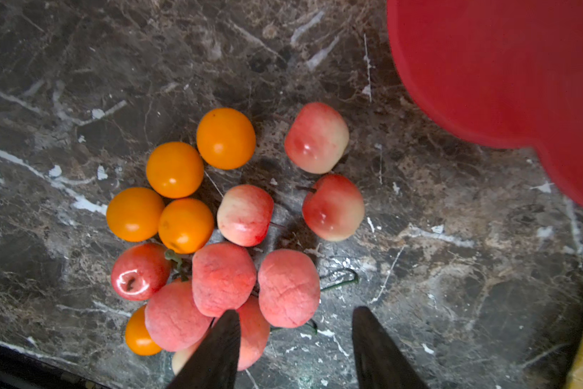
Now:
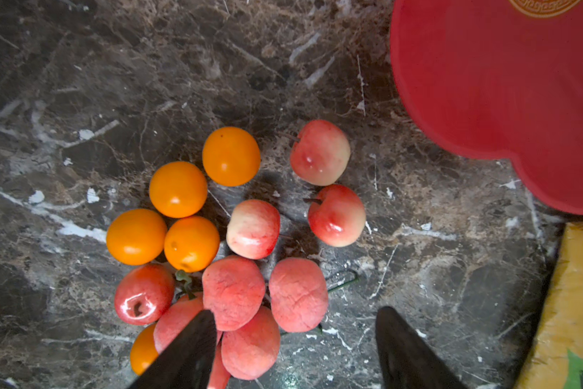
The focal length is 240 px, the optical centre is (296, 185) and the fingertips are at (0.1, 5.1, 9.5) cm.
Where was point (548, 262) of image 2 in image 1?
out of view
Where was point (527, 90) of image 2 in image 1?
[569, 73]
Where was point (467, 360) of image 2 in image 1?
[482, 387]
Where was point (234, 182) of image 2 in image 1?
[228, 166]
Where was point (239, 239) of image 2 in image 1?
[227, 223]
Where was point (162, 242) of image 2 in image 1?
[157, 221]
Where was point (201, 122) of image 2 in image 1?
[202, 105]
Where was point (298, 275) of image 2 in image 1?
[285, 267]
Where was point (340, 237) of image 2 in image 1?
[334, 231]
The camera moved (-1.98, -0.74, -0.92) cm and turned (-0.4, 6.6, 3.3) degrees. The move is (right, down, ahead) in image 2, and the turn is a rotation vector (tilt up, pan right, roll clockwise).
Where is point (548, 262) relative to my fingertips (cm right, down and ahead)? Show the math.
Same point in image 1: out of view, so can't triangulate
Depth by eye ≈ 18.1 cm
Right of the camera ≈ 19.1 cm
Down from the camera ≈ 5.5 cm
Offset = (right, down, depth) - fingertips = (19.1, 5.5, 18.1) - (0.1, 5.1, 9.5) = (19.0, 0.4, 8.6) cm
Is that point where the fingertips would close? no
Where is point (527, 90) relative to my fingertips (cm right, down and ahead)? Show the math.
Same point in image 1: (569, 73)
Lens distortion: small
Corrected for the turn = (569, 73) rotated by (0.4, -6.6, -3.3) degrees = (508, 70)
Parallax in y = 70 - 90 = -20 px
Pixels from centre = 70 - 185 = -115 px
Depth = (focal length · move down - pixels from centre · move ahead) / parallax = (240 · (-0.74) - (-115) · (-0.92)) / (-20) = (-177.6 - 105.8) / (-20) = -283.4 / (-20) = 14.2 cm
Right of the camera ≈ 13.8 cm
Down from the camera ≈ -5.3 cm
Offset = (right, down, depth) - fingertips = (13.8, -5.3, 14.2) - (0.1, 5.1, 9.5) = (13.7, -10.4, 4.7) cm
Is that point where the fingertips would close? no
